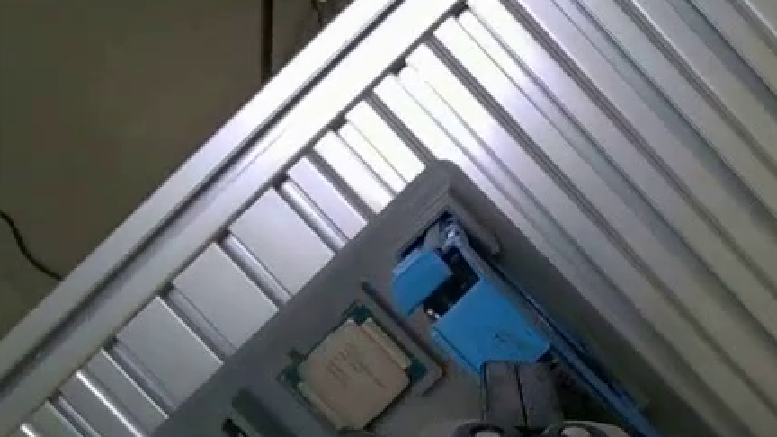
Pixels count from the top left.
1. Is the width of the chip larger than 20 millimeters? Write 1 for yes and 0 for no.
1
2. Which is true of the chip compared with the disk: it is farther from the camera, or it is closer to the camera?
Farther
